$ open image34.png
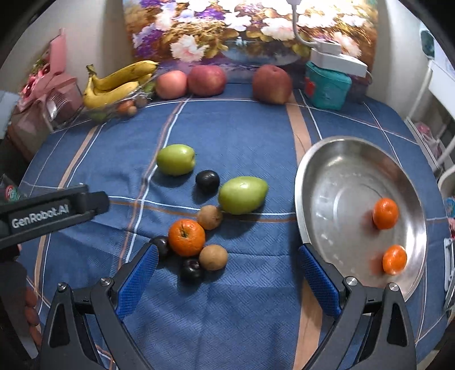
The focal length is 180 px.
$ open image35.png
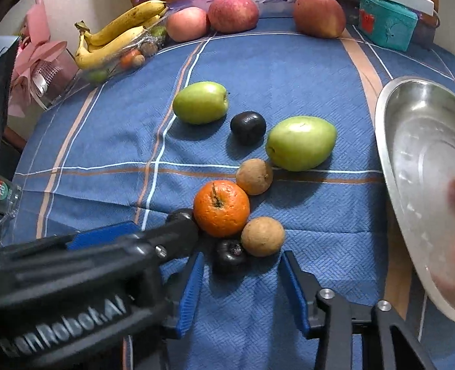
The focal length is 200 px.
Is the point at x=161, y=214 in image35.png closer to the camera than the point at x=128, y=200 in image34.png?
yes
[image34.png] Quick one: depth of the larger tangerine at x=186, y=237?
15.1 cm
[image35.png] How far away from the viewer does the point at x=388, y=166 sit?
9.4 cm
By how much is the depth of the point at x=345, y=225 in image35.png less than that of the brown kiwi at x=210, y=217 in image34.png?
5.2 cm
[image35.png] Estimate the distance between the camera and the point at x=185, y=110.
16.2 cm
